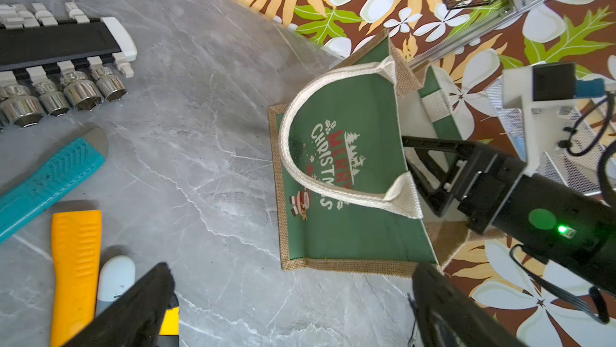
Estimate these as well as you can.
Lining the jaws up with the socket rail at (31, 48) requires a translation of 252 millimeters to the left and 55 millimeters up.
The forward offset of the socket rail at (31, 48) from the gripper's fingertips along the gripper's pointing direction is 186 millimeters.
